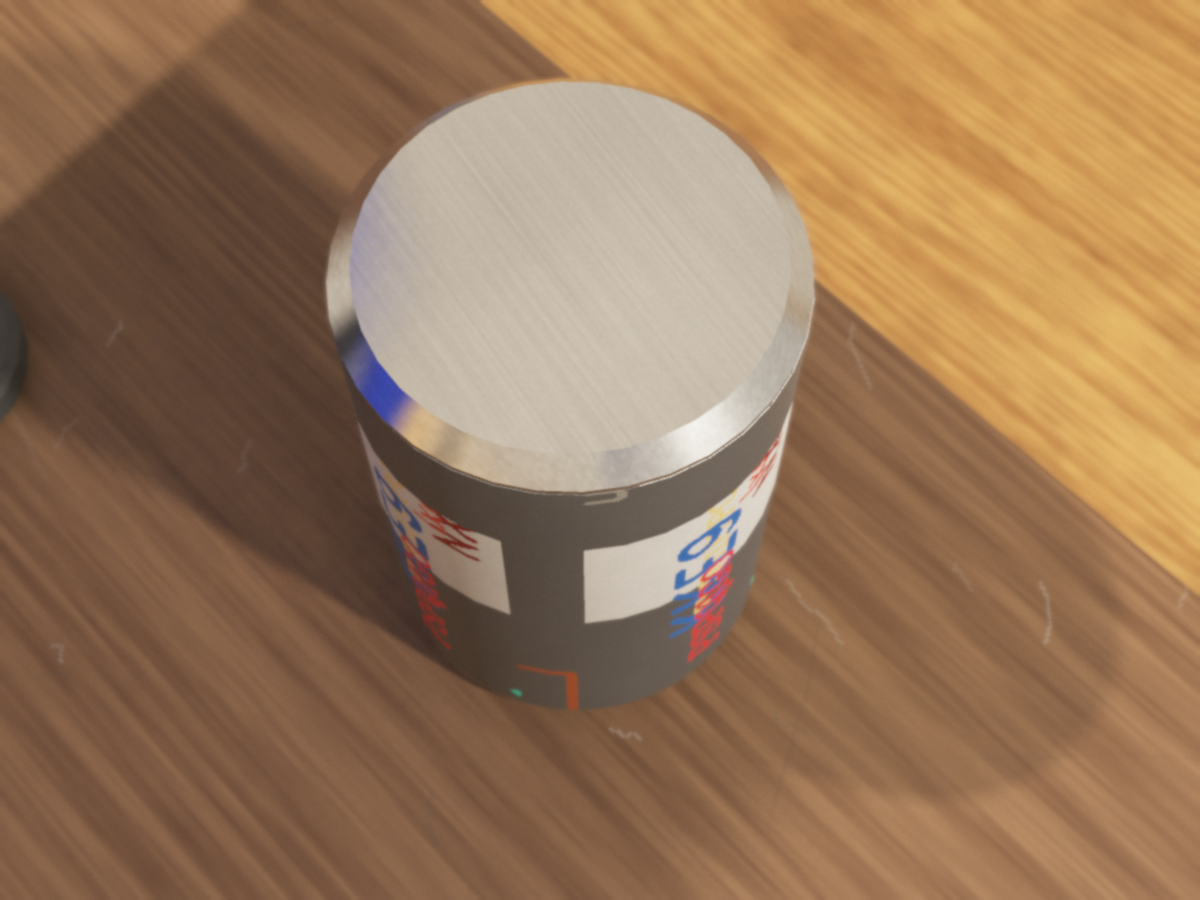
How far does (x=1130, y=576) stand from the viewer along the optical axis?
0.340 metres

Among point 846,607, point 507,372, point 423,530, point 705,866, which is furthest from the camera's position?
point 846,607

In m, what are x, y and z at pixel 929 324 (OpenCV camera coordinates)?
(0.259, -0.099, 1.288)

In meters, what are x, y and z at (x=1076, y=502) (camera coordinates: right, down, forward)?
(0.101, 0.011, 0.348)

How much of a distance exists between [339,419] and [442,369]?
12.5 centimetres

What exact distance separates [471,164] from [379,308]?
1.14 inches

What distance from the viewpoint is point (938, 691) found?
329 millimetres

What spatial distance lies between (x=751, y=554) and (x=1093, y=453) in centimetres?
99.8

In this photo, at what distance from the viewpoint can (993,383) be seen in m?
1.264

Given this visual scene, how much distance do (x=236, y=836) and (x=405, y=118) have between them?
17.4 cm

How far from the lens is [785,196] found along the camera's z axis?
0.829 feet

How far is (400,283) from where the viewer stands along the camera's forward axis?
0.796 ft

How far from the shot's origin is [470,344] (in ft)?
0.781

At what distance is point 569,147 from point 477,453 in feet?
0.176

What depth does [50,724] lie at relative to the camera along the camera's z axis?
326 millimetres

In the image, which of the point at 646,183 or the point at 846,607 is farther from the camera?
the point at 846,607

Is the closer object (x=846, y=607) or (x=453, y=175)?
(x=453, y=175)

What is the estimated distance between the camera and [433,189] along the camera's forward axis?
0.250 meters

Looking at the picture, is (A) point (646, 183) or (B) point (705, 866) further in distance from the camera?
(B) point (705, 866)

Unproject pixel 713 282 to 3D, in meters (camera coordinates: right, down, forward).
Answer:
(0.017, -0.025, 0.243)

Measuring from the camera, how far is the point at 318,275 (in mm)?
373

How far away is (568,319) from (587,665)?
83mm

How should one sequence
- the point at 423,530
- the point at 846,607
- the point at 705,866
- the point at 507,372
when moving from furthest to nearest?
the point at 846,607
the point at 705,866
the point at 423,530
the point at 507,372
